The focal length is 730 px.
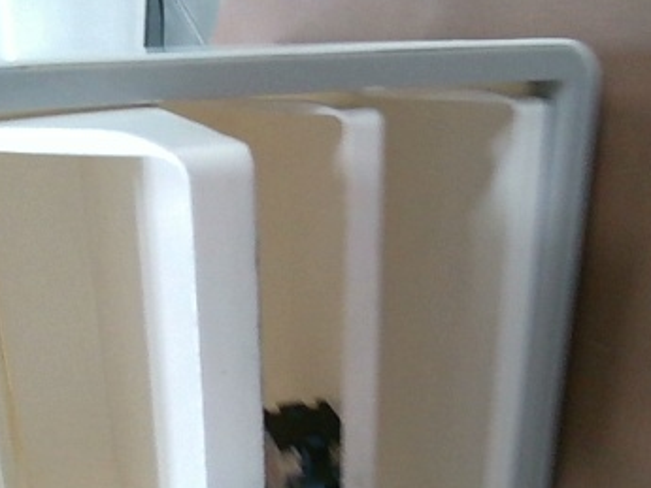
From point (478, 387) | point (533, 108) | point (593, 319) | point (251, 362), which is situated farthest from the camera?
point (478, 387)

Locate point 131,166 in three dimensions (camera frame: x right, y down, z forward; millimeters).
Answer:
(-64, -25, 237)

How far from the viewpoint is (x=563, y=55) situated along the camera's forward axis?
24.2cm

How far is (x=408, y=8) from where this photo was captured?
37.2 centimetres

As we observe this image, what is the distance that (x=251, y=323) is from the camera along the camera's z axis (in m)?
0.132

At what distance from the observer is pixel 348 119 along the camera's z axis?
0.219m

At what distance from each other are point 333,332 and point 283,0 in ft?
1.091

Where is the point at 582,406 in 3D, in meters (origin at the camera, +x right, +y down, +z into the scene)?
(0.098, 0.062, 0.280)

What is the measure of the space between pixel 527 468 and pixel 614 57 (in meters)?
0.157

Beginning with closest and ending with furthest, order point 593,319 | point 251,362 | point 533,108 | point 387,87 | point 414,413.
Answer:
point 251,362
point 387,87
point 533,108
point 593,319
point 414,413

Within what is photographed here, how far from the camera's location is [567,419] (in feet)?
0.947

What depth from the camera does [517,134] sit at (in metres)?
0.256

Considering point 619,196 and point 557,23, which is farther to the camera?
point 557,23

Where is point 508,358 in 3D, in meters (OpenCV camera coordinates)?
(0.069, 0.044, 0.279)

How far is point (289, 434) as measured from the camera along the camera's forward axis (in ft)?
0.869

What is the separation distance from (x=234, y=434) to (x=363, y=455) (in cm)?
12.6

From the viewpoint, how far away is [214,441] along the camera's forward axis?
134mm

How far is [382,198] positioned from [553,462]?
14.4 cm

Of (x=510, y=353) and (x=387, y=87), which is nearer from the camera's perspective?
(x=387, y=87)

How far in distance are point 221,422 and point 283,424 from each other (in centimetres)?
13.9

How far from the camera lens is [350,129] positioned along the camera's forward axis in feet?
0.722

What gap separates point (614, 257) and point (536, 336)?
0.130ft

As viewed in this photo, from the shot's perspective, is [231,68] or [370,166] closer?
[231,68]
